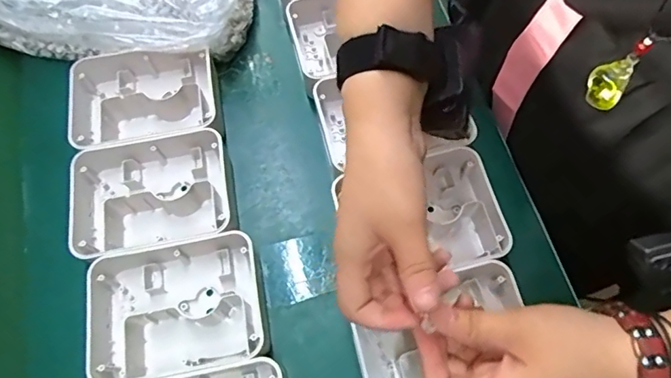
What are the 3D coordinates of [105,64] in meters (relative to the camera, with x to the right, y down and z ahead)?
(-0.216, -0.117, 0.464)

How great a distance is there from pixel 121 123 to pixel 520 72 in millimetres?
357

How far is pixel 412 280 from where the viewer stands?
0.259 meters

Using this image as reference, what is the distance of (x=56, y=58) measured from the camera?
1.636ft

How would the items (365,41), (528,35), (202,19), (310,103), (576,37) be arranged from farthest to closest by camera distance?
(310,103) > (202,19) > (528,35) > (576,37) > (365,41)

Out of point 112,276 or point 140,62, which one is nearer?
point 112,276

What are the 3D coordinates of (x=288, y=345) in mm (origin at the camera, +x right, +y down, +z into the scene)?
(-38, 125, 395)

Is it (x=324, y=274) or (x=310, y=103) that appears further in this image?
(x=310, y=103)

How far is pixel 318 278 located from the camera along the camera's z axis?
41.5 cm

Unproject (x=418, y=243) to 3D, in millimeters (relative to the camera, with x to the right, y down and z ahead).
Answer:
(44, 29, 262)

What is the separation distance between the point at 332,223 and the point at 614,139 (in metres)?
0.224

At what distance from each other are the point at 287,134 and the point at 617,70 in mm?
303

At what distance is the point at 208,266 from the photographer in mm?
409

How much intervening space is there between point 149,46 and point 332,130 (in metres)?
0.179

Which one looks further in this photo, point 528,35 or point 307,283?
point 307,283

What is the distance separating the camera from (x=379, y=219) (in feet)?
0.877

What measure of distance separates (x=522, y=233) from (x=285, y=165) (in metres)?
0.217

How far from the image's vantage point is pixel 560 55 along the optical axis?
33.8 centimetres

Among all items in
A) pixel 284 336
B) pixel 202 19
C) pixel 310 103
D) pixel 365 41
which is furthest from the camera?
pixel 310 103

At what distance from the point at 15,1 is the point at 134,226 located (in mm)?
214

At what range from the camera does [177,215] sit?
431 mm

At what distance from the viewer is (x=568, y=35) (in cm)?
32.6

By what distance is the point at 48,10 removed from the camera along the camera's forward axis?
41.1 centimetres
